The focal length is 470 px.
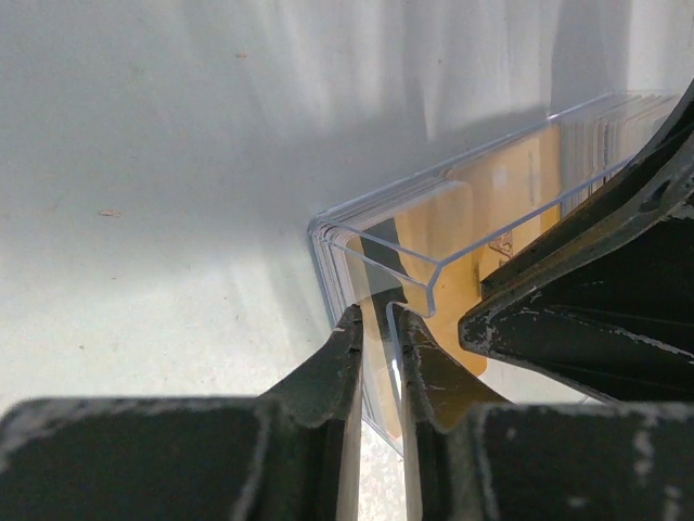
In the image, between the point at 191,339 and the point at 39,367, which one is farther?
the point at 191,339

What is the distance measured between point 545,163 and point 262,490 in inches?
8.17

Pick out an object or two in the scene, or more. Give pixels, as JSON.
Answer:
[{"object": "clear tray", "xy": [410, 248]}]

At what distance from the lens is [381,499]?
8.63 inches

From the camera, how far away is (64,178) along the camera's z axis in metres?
0.118

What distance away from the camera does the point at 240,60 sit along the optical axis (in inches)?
5.20

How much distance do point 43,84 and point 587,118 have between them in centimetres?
20.3

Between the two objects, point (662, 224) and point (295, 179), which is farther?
point (295, 179)

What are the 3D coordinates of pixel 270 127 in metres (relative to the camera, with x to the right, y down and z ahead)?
(-0.023, -0.040, 0.142)

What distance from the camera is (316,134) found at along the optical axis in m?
0.151

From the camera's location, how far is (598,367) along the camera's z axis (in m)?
0.129

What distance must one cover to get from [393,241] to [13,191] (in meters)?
0.098

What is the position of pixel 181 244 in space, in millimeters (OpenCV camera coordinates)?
(-47, -4, 138)

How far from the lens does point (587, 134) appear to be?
7.82 inches

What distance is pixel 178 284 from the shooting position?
0.460 ft

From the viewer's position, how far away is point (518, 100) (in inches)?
7.82

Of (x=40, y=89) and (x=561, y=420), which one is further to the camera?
(x=40, y=89)

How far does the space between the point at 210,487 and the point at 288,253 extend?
0.418 feet
